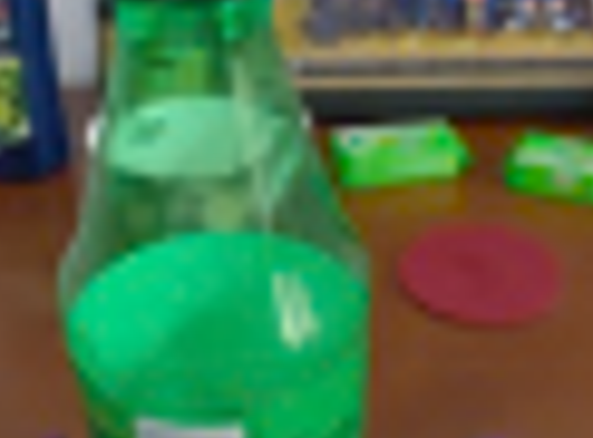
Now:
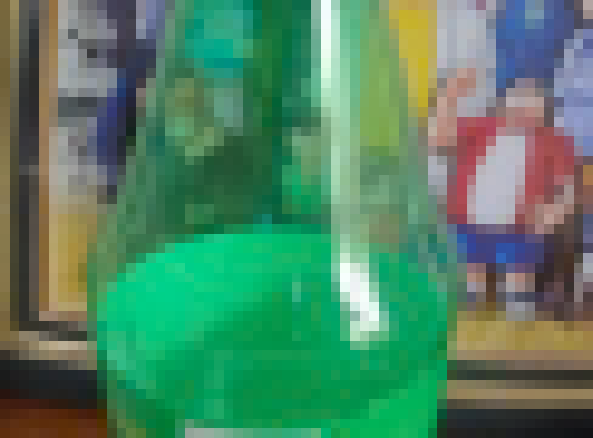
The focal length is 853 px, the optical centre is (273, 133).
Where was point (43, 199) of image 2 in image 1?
out of view
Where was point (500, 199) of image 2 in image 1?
out of view
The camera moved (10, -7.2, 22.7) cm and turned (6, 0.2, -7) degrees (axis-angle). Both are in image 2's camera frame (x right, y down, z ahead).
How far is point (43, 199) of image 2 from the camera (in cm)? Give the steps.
Match in image 1: out of view, so can't triangulate
Depth by eye ≈ 38.1 cm
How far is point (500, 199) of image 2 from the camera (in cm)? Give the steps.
Match in image 1: out of view, so can't triangulate
Depth by eye ≈ 37.3 cm
